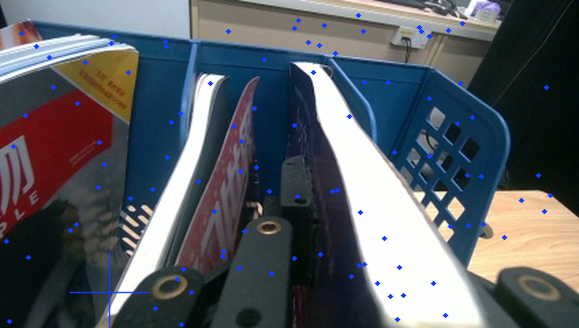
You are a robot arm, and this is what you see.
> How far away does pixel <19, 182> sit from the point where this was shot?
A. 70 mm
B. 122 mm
B
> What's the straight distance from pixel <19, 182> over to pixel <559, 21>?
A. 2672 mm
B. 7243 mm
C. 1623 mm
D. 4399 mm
C
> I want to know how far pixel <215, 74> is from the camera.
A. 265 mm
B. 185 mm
B
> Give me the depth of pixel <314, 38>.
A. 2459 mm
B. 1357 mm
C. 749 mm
B
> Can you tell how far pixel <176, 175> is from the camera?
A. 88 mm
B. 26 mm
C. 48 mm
A
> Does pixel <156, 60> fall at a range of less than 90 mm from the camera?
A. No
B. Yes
A
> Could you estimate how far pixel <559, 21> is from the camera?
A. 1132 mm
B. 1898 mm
A
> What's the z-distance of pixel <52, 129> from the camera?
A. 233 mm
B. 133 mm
B
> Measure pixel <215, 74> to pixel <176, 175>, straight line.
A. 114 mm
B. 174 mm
A
